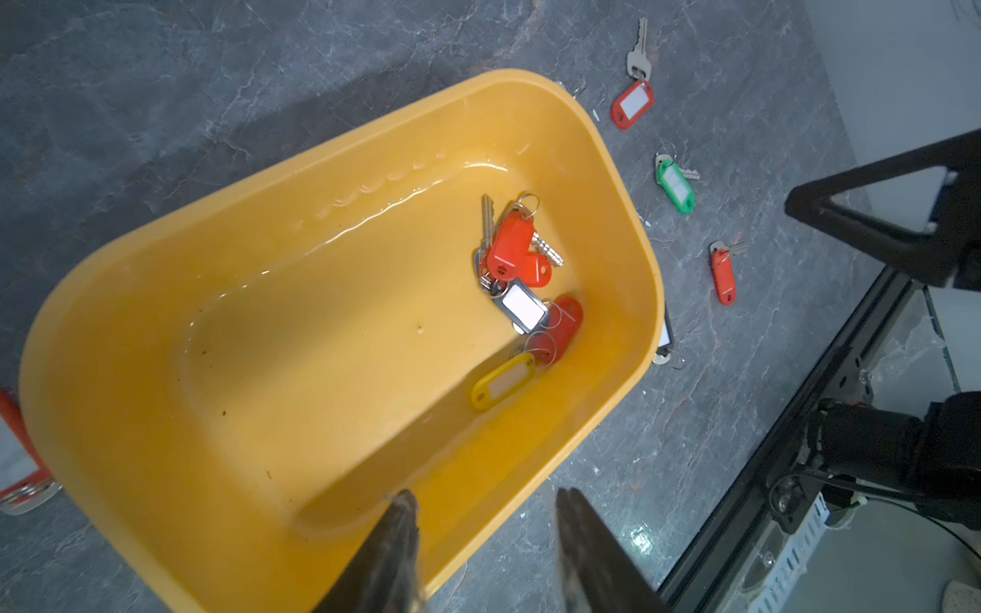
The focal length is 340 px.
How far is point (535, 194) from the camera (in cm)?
23.2
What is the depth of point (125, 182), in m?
0.159
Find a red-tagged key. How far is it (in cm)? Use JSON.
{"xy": [512, 241], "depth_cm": 21.9}
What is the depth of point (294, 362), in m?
0.180
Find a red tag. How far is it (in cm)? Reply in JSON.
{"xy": [631, 105], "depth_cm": 27.6}
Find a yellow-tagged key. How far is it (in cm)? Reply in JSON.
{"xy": [515, 371], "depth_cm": 22.1}
